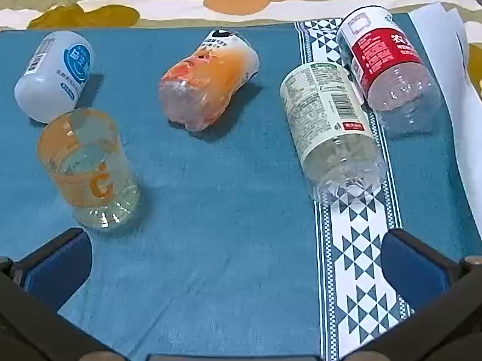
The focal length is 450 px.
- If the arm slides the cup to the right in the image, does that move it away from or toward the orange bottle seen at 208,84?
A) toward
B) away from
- A
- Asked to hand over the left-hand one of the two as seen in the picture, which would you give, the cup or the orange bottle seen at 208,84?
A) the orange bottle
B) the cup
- B
